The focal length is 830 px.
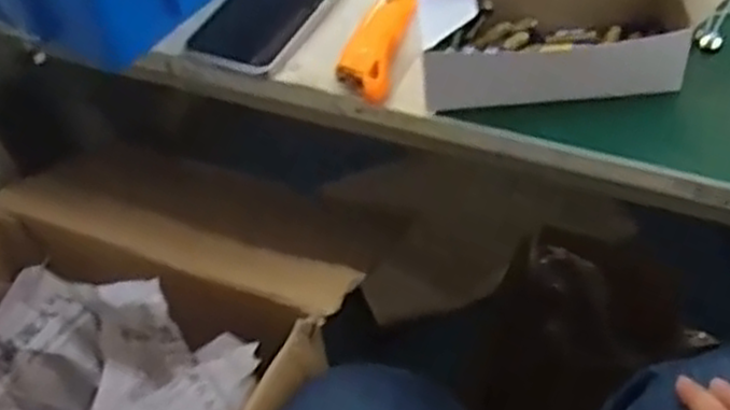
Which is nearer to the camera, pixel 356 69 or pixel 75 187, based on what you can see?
pixel 356 69

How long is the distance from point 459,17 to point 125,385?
0.436 metres

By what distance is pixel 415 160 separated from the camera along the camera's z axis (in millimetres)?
1485

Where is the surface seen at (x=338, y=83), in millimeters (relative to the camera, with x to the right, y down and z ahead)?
(-18, -85, 587)

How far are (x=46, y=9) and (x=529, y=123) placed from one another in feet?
1.141

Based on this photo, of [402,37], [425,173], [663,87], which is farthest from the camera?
[425,173]

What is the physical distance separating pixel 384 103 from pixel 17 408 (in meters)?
0.458

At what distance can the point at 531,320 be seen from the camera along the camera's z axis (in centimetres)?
94.5

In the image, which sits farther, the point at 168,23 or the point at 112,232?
the point at 112,232

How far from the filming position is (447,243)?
59.24 inches

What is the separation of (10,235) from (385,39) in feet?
1.321

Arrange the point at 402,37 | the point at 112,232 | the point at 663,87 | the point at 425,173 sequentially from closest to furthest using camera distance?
the point at 663,87 < the point at 402,37 < the point at 112,232 < the point at 425,173

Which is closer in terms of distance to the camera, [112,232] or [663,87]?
[663,87]

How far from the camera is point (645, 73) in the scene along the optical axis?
539 millimetres

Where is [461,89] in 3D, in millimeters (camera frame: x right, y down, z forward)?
(65, -77, 554)

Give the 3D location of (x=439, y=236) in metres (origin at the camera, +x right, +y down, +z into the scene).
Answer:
(0.136, 0.056, 1.497)

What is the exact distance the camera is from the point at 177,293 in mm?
693

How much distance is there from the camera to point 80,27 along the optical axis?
1.990 ft

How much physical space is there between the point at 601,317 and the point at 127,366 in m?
0.497

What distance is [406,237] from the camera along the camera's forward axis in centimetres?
149.2

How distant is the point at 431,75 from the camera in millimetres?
546

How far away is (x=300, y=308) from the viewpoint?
66.0cm

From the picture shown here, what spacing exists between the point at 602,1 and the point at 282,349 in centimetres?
33.9
